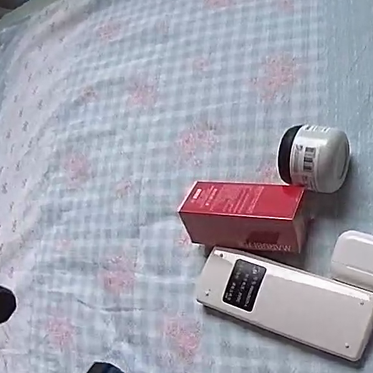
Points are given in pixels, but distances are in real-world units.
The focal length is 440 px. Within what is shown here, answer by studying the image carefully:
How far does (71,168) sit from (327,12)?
348 millimetres

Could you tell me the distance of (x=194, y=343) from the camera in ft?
1.272

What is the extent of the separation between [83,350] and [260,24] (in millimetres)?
404

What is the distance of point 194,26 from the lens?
51.6cm

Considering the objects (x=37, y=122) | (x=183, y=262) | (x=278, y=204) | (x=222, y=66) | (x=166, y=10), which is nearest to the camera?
(x=278, y=204)

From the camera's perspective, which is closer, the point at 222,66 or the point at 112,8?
the point at 222,66

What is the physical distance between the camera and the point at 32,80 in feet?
2.157

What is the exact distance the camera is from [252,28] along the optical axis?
0.470 meters

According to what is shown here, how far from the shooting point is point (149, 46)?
54.2cm

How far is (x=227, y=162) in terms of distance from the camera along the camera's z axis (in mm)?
430

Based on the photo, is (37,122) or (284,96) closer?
(284,96)

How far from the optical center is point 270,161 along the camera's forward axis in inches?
16.02

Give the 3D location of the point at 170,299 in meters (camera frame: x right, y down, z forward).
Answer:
(-0.017, 0.107, 0.415)

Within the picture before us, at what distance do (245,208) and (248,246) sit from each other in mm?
37

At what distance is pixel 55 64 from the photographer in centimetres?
63.8

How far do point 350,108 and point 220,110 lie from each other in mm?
134

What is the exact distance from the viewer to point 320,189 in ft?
1.148

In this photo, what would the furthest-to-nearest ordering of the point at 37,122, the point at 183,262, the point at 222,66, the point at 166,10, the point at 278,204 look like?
the point at 37,122
the point at 166,10
the point at 222,66
the point at 183,262
the point at 278,204

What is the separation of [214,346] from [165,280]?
8.2 centimetres

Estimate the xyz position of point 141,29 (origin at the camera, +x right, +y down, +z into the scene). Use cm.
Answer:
(-6.9, -20.7, 56.4)

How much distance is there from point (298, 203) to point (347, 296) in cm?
8.4

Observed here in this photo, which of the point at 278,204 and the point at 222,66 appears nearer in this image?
the point at 278,204

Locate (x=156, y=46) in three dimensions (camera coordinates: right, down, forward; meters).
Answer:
(-0.044, -0.174, 0.537)
